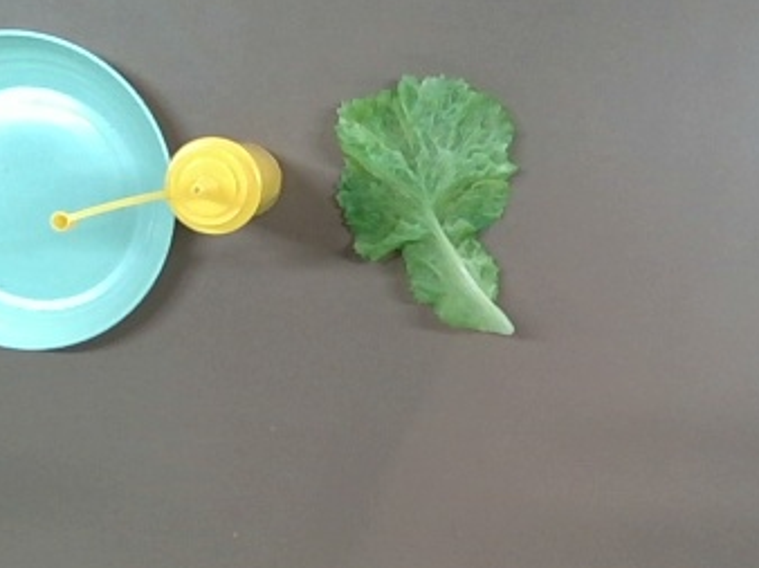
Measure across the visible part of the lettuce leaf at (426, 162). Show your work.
True span ≈ 14.2 cm
Edges: (426, 77), (426, 304)
Span in the image = 304 - 77 = 227 px
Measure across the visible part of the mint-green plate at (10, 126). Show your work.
True span ≈ 20.1 cm
Edges: (7, 29), (29, 350)
Span in the image = √((29 - 7)² + (350 - 29)²) = 322 px
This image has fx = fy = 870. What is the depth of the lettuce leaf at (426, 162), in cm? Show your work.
Distance from the camera = focal length · true span / span in the image = 870 · 14.2 / 227 = 54.4 cm
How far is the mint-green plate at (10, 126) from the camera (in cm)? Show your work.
Distance from the camera = focal length · true span / span in the image = 870 · 20.1 / 322 = 54.3 cm
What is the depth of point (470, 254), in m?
0.558
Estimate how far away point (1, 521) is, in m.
0.617
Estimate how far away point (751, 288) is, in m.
0.571
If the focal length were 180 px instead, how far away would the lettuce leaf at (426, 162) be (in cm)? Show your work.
Distance from the camera = focal length · true span / span in the image = 180 · 14.2 / 227 = 11.3 cm
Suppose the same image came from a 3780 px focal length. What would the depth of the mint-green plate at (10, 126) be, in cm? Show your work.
Distance from the camera = focal length · true span / span in the image = 3780 · 20.1 / 322 = 236.0 cm
